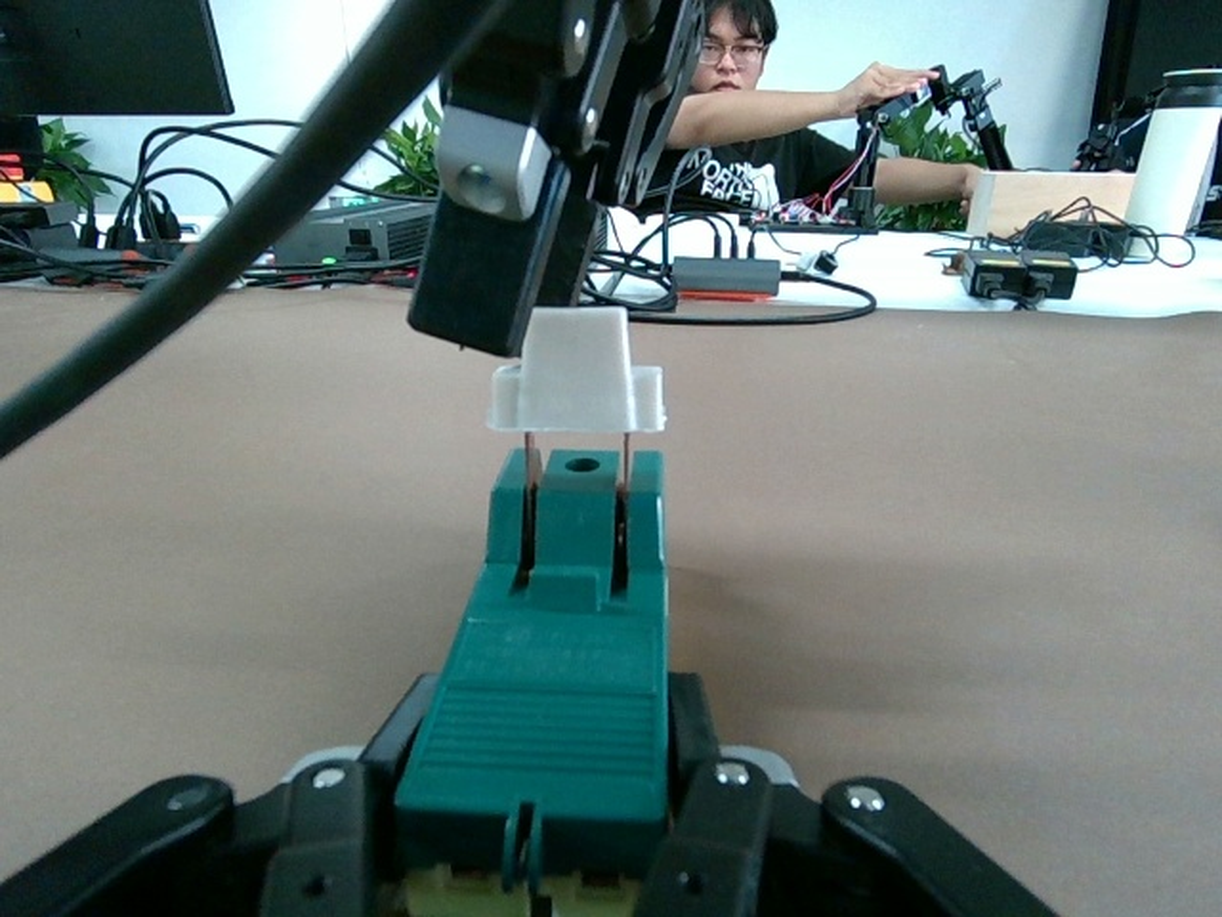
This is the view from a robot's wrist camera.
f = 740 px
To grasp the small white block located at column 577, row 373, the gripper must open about 0.039 m.
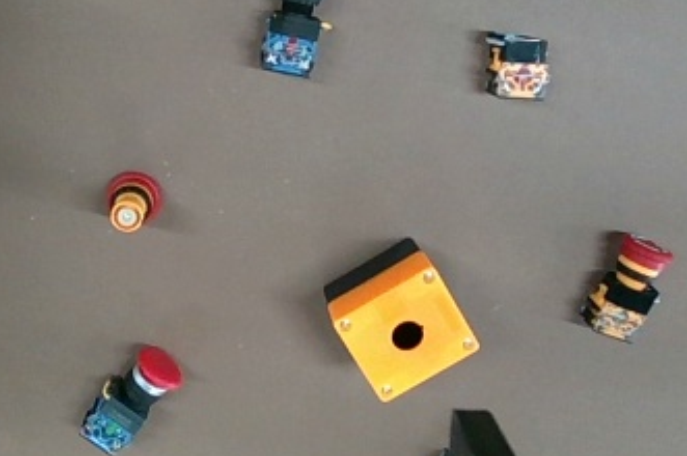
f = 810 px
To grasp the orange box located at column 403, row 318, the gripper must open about 0.079 m.
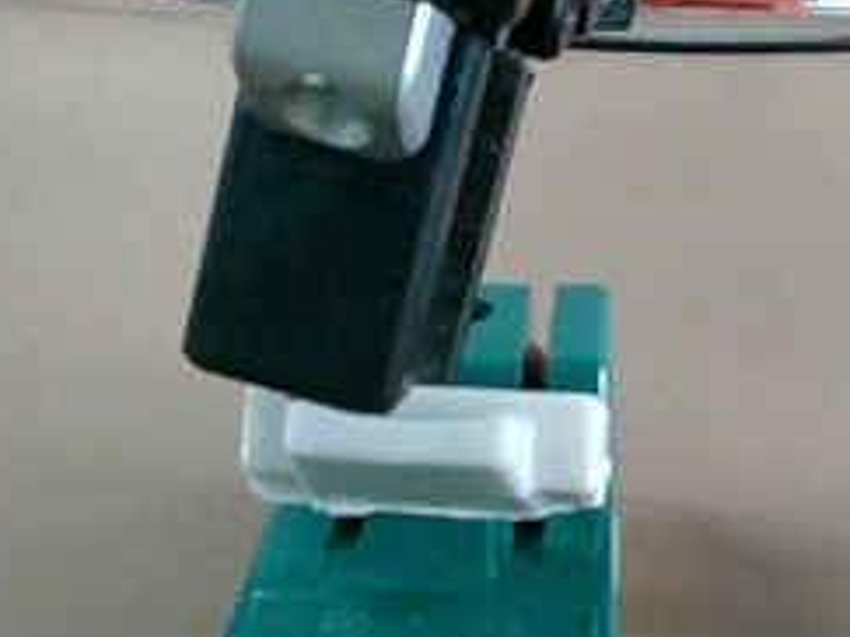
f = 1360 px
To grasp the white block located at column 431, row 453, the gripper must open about 0.014 m.
